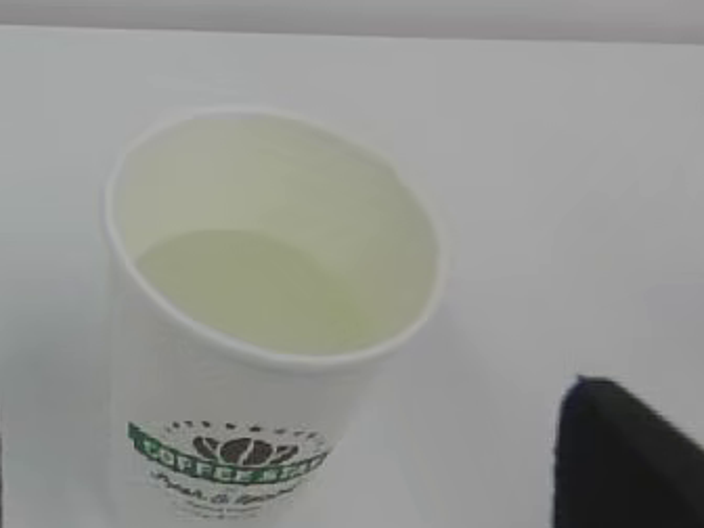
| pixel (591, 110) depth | 54.0 cm. |
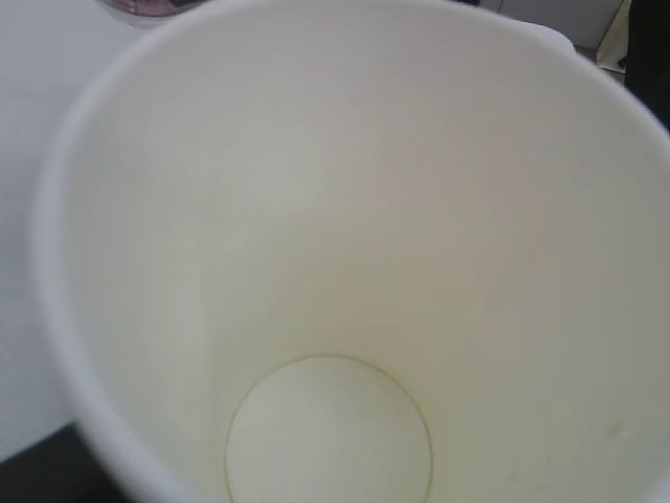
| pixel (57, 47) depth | 33.8 cm. |
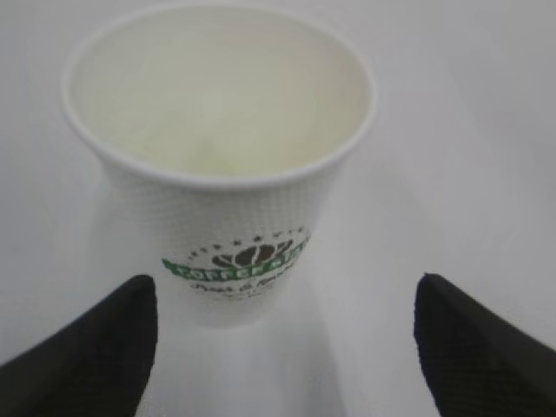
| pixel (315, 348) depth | 18.7 cm. |
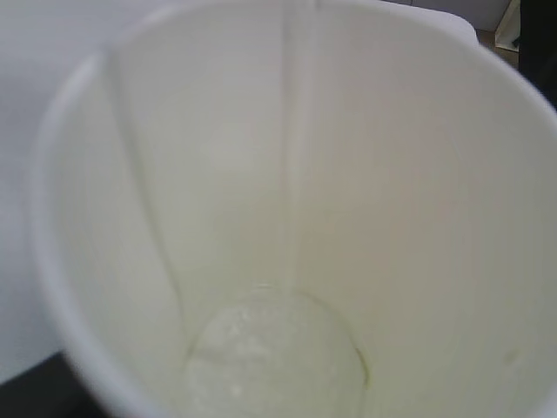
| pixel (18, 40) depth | 32.5 cm. |
